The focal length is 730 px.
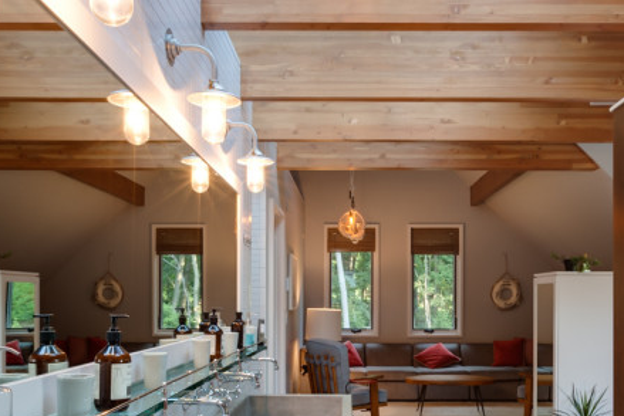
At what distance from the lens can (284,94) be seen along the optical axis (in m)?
4.12

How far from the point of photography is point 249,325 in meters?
4.00

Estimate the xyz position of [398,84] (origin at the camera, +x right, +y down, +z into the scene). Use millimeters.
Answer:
(477, -650, 4042)

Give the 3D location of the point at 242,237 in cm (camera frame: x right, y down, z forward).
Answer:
(-36, 17, 395)

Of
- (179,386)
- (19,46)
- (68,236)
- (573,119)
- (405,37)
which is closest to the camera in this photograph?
(19,46)

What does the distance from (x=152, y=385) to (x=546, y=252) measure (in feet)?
28.3

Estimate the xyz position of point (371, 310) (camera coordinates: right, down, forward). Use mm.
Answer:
(823, 1403, 9812)

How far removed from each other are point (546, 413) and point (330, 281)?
4144mm

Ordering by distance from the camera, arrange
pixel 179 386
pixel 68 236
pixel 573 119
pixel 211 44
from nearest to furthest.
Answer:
pixel 68 236 < pixel 179 386 < pixel 211 44 < pixel 573 119

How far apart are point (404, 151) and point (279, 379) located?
232cm

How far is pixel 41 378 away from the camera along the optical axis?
1.37m

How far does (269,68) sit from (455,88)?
3.30ft

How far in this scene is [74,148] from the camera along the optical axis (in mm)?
1718

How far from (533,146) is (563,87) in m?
2.57

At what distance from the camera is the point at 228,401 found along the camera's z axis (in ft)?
8.27

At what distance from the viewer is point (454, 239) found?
9839mm

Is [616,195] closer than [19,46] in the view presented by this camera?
No

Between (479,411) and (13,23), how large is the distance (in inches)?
311

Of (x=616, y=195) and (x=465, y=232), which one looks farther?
(x=465, y=232)

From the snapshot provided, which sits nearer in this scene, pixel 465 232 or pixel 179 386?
pixel 179 386

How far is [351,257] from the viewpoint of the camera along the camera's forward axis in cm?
996

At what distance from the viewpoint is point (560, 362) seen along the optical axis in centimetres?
604

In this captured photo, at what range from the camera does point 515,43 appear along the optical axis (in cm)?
399
